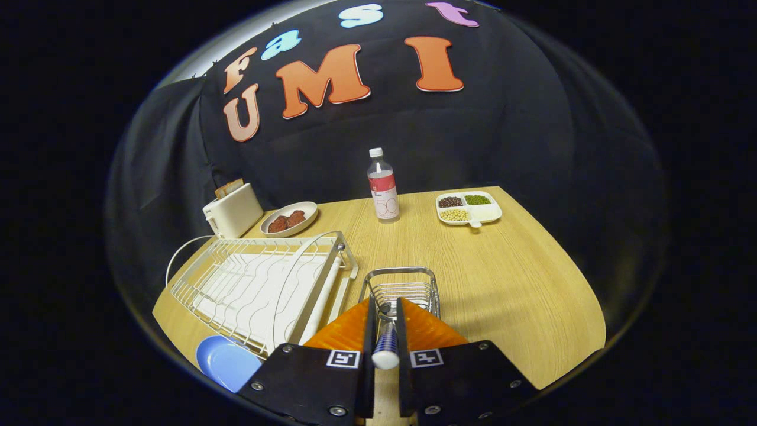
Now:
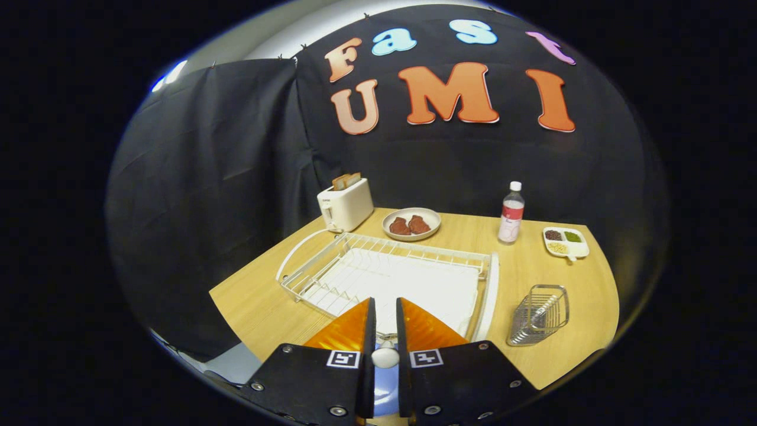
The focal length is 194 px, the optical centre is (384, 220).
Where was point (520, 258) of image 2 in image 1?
[405, 236]
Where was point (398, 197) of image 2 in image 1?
[288, 196]
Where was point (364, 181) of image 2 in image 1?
[246, 186]
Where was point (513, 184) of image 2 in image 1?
[373, 151]
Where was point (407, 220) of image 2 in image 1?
[287, 217]
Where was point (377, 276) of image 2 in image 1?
[245, 277]
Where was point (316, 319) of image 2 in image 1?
[203, 324]
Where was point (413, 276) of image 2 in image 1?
[273, 274]
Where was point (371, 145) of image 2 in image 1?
[258, 149]
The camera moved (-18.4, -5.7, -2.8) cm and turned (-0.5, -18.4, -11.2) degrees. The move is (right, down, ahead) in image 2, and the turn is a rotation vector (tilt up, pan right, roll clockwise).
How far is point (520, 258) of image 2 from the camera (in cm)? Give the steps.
Same point in image 1: (405, 236)
Lens distortion: too large to triangulate
Depth by eye ≈ 38.7 cm
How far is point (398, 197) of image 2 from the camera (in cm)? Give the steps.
Same point in image 1: (288, 196)
Lens distortion: too large to triangulate
Depth by eye ≈ 86.1 cm
